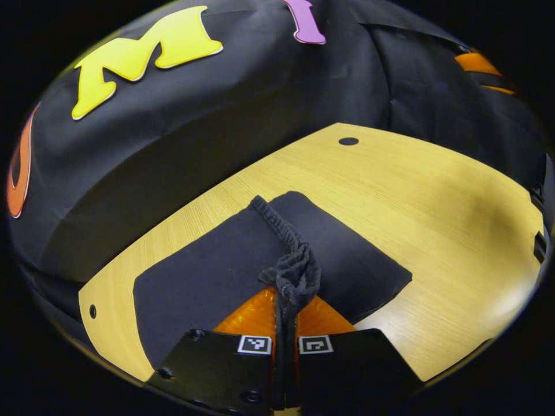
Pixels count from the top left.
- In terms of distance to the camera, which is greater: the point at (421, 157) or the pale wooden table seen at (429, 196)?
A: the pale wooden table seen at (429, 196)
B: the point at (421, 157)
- B
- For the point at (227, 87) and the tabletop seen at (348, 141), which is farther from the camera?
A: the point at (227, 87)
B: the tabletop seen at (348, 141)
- B
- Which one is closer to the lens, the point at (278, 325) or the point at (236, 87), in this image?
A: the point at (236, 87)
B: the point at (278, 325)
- B
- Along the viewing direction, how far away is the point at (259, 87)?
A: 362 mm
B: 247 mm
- A
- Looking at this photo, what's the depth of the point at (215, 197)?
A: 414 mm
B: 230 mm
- A
